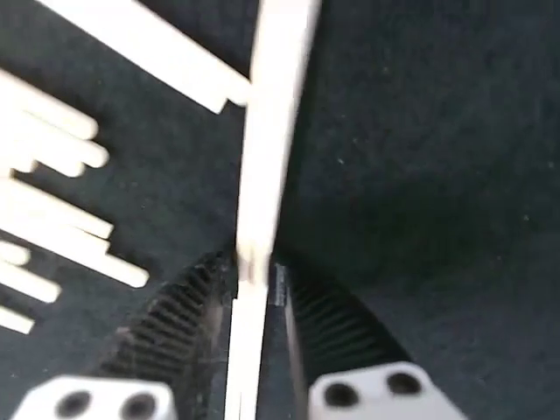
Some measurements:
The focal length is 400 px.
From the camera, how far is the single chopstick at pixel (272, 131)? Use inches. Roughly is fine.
Approximately 4 in.
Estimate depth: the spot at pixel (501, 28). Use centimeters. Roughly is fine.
Approximately 8 cm.
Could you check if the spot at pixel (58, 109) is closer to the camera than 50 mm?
No.
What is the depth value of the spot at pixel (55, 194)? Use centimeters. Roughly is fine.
Approximately 12 cm.
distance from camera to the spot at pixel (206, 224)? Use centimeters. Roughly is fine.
Approximately 12 cm.
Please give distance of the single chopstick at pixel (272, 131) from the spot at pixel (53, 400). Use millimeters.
Approximately 73 mm.
